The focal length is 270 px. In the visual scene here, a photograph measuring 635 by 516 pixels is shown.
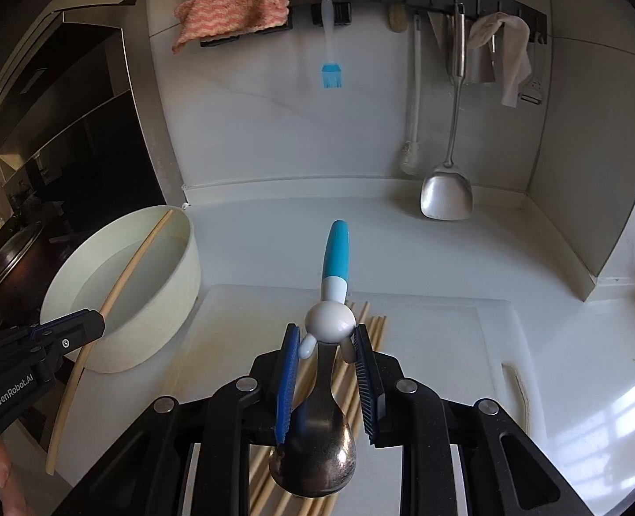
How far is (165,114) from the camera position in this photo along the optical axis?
436 mm

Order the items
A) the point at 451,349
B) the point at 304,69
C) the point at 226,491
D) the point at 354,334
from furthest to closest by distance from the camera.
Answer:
the point at 304,69
the point at 451,349
the point at 354,334
the point at 226,491

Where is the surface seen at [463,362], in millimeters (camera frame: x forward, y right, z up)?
(232, 149, -105)

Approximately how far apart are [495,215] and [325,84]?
393 millimetres

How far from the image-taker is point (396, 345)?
0.847 ft

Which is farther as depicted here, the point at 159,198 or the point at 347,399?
the point at 159,198

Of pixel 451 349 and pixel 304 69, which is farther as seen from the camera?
pixel 304 69

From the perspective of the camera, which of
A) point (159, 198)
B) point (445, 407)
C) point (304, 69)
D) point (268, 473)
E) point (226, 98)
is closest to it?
point (445, 407)

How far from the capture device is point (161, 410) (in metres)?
0.06

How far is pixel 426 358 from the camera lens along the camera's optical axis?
0.795ft

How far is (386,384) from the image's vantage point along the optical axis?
3.12 inches

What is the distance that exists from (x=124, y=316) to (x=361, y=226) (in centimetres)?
38.7

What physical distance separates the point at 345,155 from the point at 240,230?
234 mm

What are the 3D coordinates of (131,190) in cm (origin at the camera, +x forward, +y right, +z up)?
(46.2, -39.4, 14.8)

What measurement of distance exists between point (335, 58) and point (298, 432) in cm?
48.4

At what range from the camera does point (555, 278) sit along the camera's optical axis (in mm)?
313

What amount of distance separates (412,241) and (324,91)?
293mm

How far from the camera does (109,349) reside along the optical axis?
0.701 feet

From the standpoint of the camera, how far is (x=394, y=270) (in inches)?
13.92

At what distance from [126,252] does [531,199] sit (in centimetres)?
80.4

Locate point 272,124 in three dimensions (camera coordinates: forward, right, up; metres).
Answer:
(0.450, -0.083, 0.246)

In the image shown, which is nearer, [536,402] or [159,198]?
[536,402]

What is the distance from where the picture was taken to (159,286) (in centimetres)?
33.2
